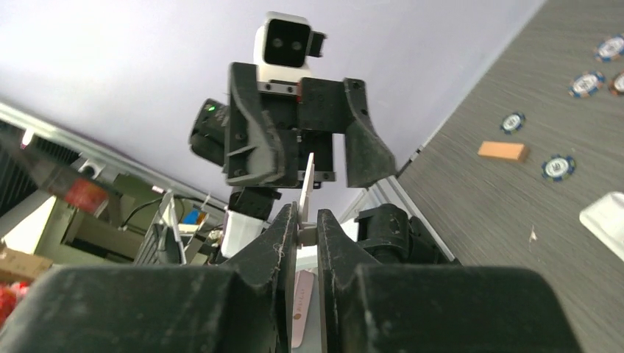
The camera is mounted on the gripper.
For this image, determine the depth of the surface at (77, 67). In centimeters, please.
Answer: 59.6 cm from the camera.
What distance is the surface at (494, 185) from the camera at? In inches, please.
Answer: I'd estimate 19.5 in.
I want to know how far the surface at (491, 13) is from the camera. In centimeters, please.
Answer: Somewhere near 65.0 cm.
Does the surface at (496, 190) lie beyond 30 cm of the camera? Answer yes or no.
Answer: Yes.
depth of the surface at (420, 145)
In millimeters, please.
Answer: It's 779 mm away.
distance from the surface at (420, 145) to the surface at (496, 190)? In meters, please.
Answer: It's about 0.307 m.
